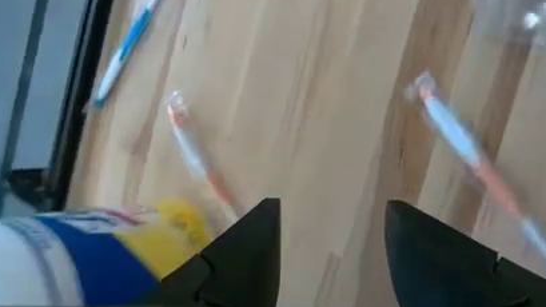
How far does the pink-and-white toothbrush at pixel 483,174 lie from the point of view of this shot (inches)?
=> 12.5 in
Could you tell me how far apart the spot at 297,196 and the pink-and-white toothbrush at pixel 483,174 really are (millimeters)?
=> 154 mm
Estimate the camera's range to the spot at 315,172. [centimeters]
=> 37.7 cm
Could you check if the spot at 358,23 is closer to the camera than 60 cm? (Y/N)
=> Y
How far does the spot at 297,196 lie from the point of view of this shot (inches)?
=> 15.1 in
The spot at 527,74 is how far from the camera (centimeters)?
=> 30.9 cm
